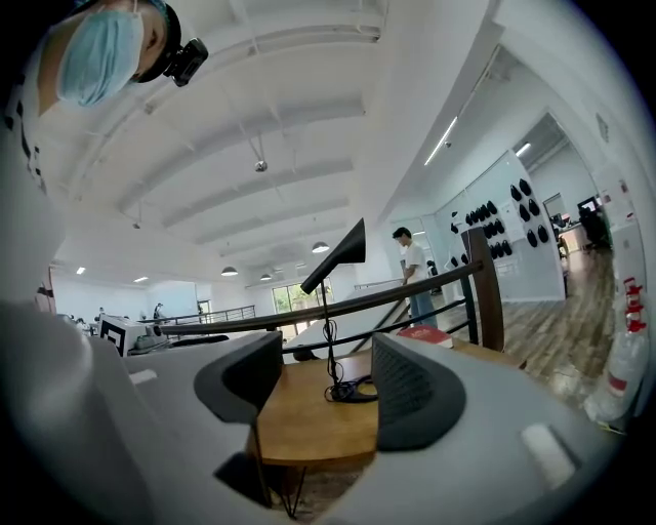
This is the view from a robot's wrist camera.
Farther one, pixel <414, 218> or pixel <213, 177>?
Pixel <414, 218>
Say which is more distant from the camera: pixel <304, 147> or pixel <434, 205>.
Pixel <434, 205>
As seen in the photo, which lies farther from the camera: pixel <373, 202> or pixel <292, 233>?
Pixel <292, 233>
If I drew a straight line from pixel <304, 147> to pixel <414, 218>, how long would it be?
10.7ft
